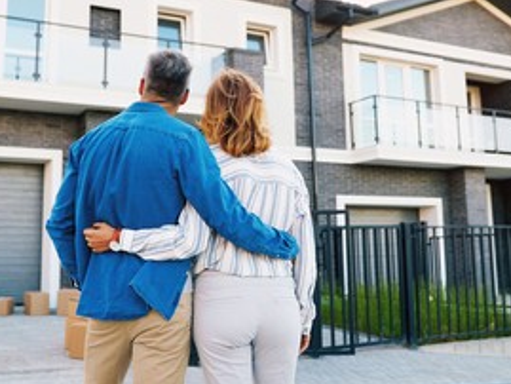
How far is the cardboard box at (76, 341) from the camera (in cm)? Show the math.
Edge pixels: (78, 317), (72, 358)
Actual size: about 32.0 cm
Size in the image = sqrt((78 - 72)^2 + (358 - 317)^2) = 41 px
Focal length: about 580 px
Depth = focal length * actual size / size in the image = 580 * 32.0 / 41 = 452.7 cm
